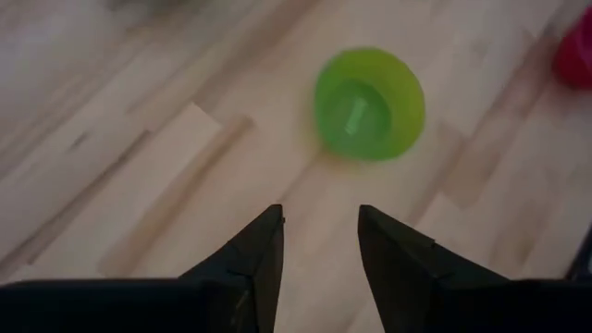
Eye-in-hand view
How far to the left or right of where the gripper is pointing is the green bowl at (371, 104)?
72mm to the right
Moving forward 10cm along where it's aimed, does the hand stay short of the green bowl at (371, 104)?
yep
